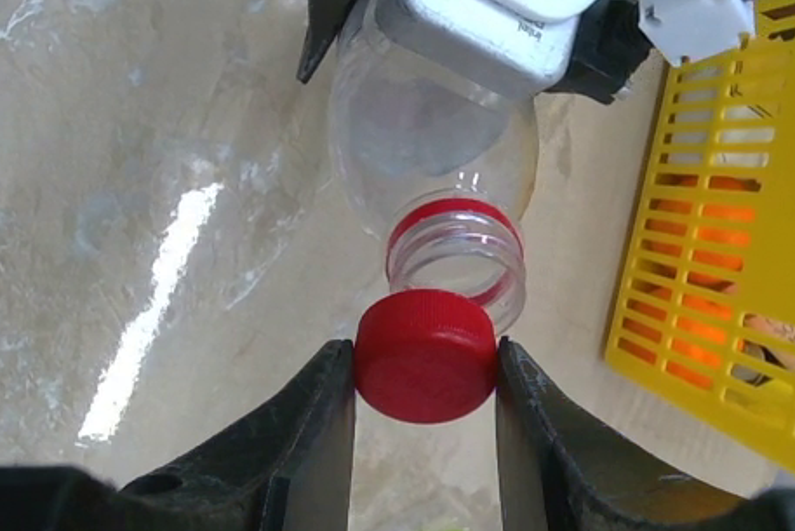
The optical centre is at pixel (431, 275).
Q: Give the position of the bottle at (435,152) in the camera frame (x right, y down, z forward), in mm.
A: [1, -31, 176]
